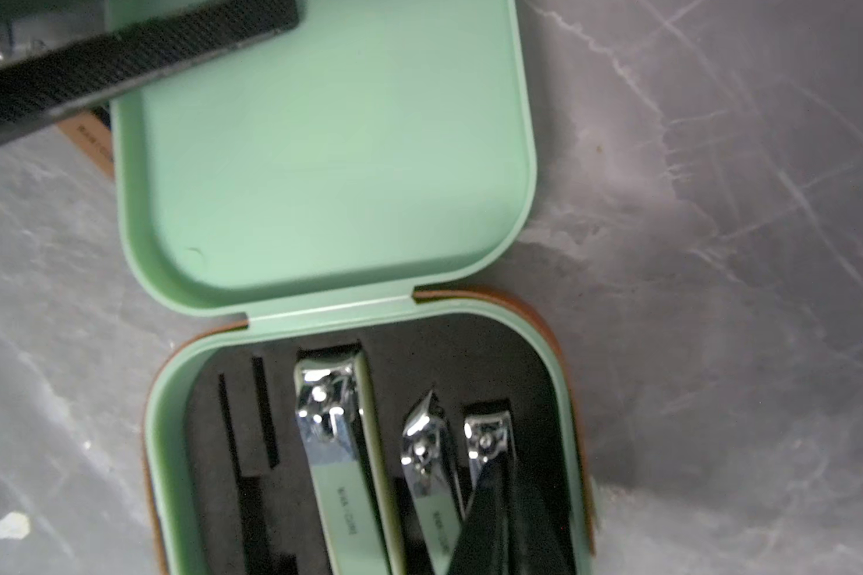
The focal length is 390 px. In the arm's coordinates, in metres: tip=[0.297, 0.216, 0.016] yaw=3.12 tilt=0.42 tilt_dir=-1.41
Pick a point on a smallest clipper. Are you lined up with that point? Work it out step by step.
Smallest clipper: at (485, 435)
Going straight down, the gripper lands at: (490, 466)
Offset right in the image ≈ 0.000 m
Offset up in the image ≈ 0.013 m
Image right, in the arm's axes = (cos(yaw), sin(yaw)) = (cos(3.12), sin(3.12)) = (-1.000, 0.022)
Image up, in the arm's axes = (-sin(yaw), cos(yaw)) = (-0.022, -1.000)
Move = offset right × image right + offset up × image up = 0.000 × (-1.000, 0.022) + 0.013 × (-0.022, -1.000) = (0.000, -0.013) m
Goal = tip + move = (0.297, 0.216) + (0.000, -0.013) = (0.297, 0.203) m
Distance to move = √(0.000² + (-0.013)²) = 0.013 m
Lined up (within 0.02 m)? 0.013 < 0.02, so yes
